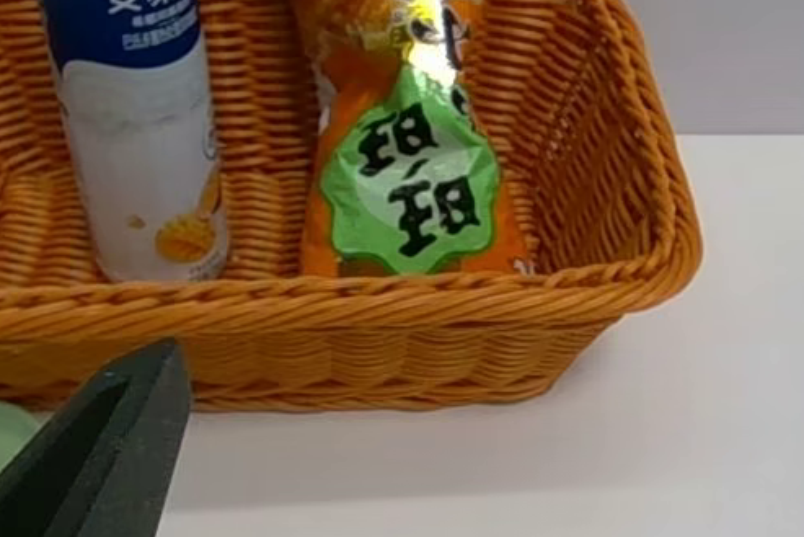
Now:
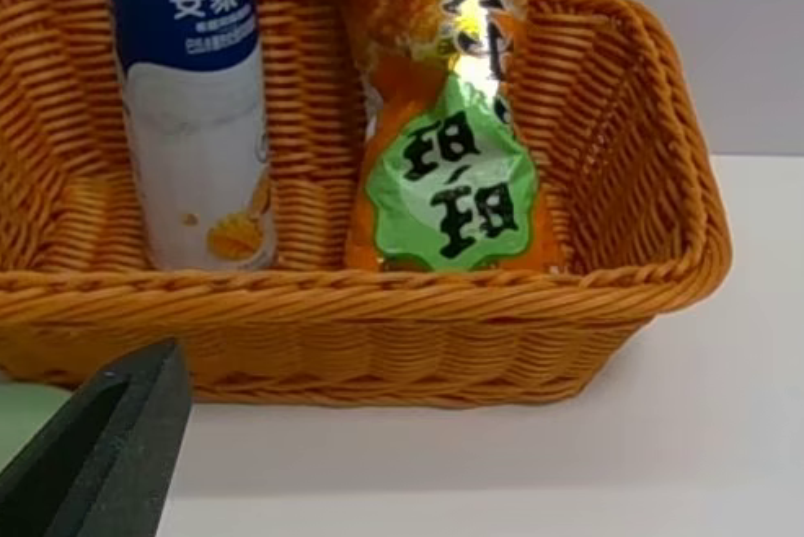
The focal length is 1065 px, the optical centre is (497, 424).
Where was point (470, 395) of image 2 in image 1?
[435, 397]
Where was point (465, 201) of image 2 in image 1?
[424, 197]
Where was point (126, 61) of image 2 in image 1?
[60, 58]
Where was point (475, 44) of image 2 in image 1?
[429, 32]
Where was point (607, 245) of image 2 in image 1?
[573, 235]
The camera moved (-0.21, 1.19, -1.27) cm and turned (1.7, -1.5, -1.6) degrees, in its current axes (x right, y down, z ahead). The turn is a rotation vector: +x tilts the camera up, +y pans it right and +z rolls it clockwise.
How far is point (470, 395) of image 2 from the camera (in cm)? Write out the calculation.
Same point in image 1: (435, 397)
Lens distortion: small
Corrected for the turn = (435, 397) rotated by (-1.7, 1.5, 1.6) degrees = (463, 427)
Shift in y = 427 - 395 = 32 px
Pixels from centre = 427 - 424 = 3 px
Depth = (focal length * move down - pixels from centre * move ahead) / shift = (1065 * 1.19 - 3 * (-1.27)) / 32 = (1267.35 - (-3.81)) / 32 = 1271.16 / 32 = 39.7 cm
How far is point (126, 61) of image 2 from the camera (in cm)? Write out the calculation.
Same point in image 1: (60, 58)
Lens distortion: small
Corrected for the turn = (60, 58) rotated by (-1.7, 1.5, 1.6) degrees = (106, 85)
Shift in y = 85 - 61 = 24 px
Pixels from centre = 85 - 424 = -339 px
Depth = (focal length * move down - pixels from centre * move ahead) / shift = (1065 * 1.19 - (-339) * (-1.27)) / 24 = (1267.35 - 430.53) / 24 = 836.82 / 24 = 34.9 cm
